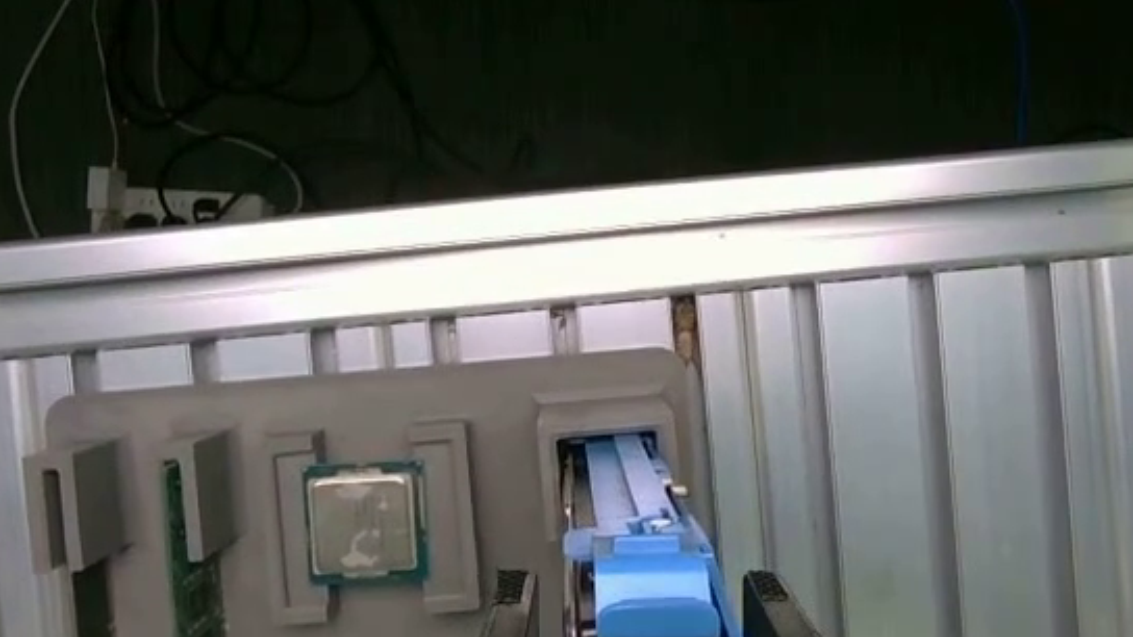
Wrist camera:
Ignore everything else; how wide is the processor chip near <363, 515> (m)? 0.03 m
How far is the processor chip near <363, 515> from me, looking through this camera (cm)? 25 cm
